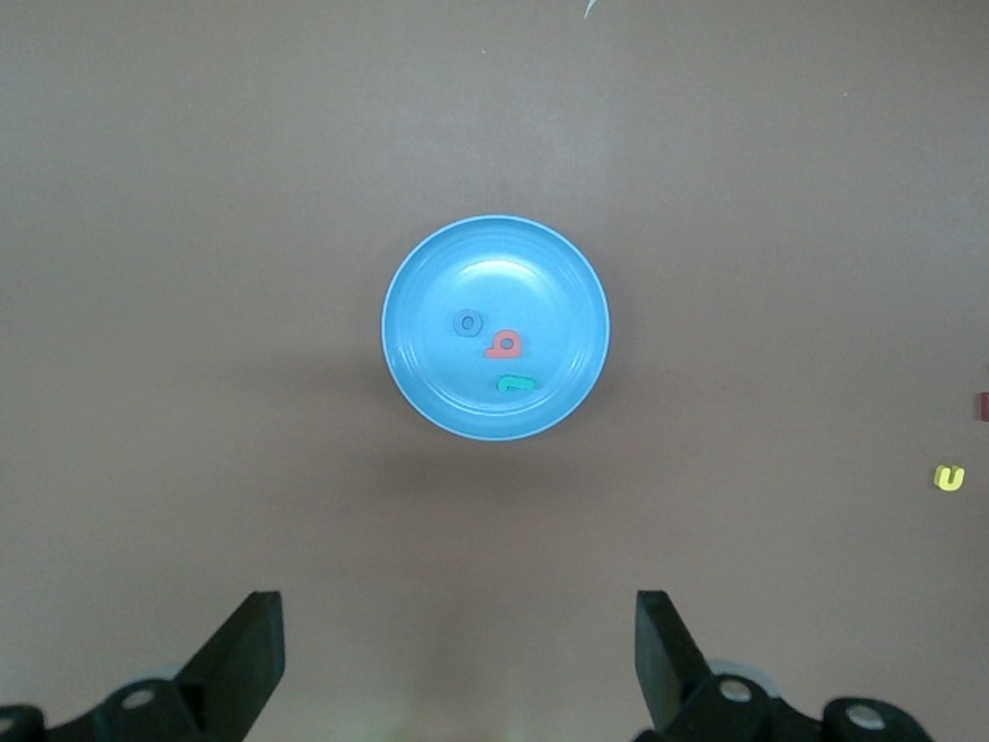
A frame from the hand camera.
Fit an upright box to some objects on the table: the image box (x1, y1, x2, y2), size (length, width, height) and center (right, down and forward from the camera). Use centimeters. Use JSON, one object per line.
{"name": "blue plate", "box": [382, 215, 610, 441], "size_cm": [19.2, 19.1, 2.1], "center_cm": [0.1, -3.6, 53.4]}

